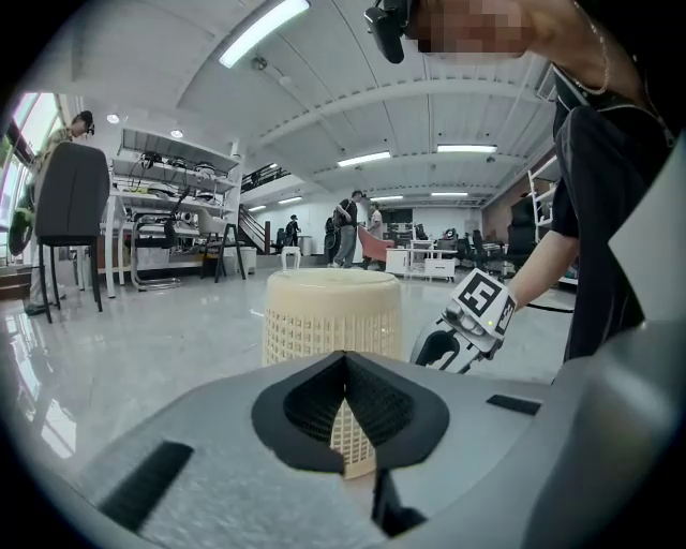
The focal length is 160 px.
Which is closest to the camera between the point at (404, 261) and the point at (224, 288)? point at (224, 288)
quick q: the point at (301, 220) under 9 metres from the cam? yep
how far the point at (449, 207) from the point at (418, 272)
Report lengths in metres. 5.13
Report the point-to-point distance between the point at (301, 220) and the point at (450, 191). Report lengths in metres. 5.26
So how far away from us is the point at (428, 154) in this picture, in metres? 3.18
